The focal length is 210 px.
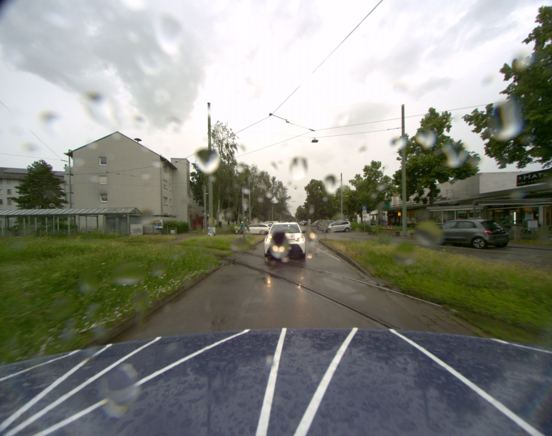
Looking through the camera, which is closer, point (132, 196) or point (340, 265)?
point (340, 265)

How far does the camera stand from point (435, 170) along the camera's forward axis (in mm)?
18812

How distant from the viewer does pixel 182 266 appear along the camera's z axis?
5.96 m

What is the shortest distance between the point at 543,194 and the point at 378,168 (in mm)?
18721

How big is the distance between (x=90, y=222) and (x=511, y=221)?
168 ft

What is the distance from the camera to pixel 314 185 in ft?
188

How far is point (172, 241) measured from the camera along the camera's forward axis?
62.3 ft

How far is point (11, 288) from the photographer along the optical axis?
3.96 metres

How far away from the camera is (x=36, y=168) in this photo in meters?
50.9

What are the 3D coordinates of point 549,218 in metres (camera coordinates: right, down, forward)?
(22.90, 0.00, 16.51)

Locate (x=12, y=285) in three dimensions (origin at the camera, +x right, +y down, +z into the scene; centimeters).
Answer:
(-502, 129, 420)

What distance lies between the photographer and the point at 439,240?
476 inches

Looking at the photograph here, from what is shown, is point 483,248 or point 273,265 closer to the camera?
point 273,265

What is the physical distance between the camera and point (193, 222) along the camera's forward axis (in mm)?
42623

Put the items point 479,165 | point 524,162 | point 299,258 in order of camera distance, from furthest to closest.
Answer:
point 479,165
point 524,162
point 299,258

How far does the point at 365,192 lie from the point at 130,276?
41.5 meters

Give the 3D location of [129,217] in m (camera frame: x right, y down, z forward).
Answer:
(-15.86, 0.01, 23.46)

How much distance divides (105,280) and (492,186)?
3188 centimetres

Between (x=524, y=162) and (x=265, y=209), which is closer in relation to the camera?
(x=524, y=162)

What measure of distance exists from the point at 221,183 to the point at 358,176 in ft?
89.4

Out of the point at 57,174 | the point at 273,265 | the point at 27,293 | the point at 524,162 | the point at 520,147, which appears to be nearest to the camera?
the point at 27,293

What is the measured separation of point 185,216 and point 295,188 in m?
21.3

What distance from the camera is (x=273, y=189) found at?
62.0m
